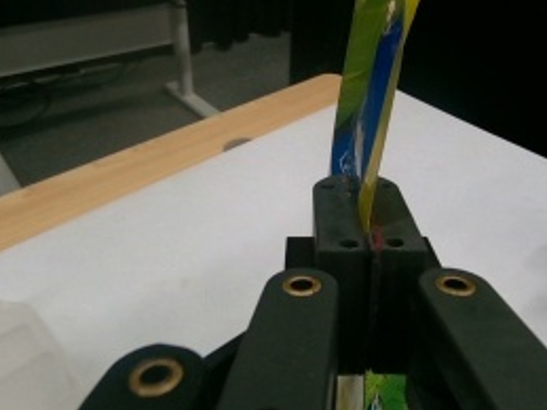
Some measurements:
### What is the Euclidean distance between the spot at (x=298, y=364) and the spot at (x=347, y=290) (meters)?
0.028 meters

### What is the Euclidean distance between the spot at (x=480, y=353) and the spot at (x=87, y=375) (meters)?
0.406 meters

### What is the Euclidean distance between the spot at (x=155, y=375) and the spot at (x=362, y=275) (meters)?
0.039 meters

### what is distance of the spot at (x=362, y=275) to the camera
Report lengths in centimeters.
8.3 centimeters

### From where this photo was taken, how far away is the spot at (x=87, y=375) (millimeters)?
400 millimeters

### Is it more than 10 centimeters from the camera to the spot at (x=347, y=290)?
no

